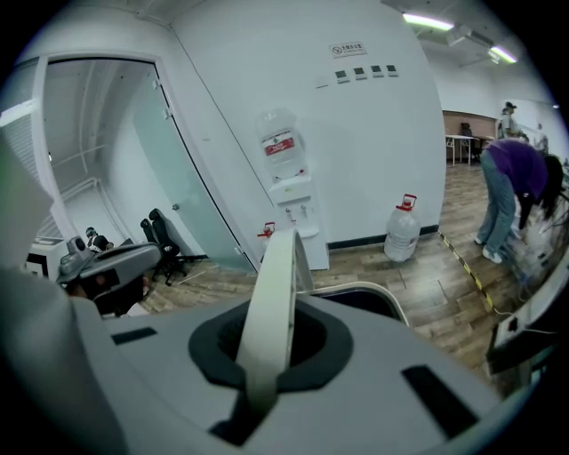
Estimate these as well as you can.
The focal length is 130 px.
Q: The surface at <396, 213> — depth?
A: 84.3 cm
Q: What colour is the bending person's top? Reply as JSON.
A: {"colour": "purple"}
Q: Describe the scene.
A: This is a wide-angle view of an indoor space with white walls and a wood-look floor. A water dispenser stands against the wall with a large bottle on top, and another large bottle sits on the floor nearby. There is a glass door on the left, and on the right a person is bending over.
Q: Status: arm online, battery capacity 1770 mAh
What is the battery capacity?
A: 1770 mAh
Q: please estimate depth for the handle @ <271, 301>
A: 6.6 cm
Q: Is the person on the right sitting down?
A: No, the person on the right is standing and bending over.
